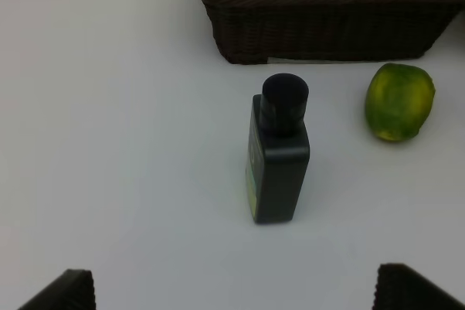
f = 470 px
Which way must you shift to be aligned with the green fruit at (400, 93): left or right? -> Going by the photo, right.
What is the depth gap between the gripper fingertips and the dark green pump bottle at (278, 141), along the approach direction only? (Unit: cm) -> Close to 21.4 cm.
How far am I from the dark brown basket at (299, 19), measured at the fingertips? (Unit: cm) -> The dark brown basket at (299, 19) is 39.7 cm away.
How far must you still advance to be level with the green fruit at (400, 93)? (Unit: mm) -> 324 mm more.
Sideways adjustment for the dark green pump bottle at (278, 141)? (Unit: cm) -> It's 3.8 cm right.
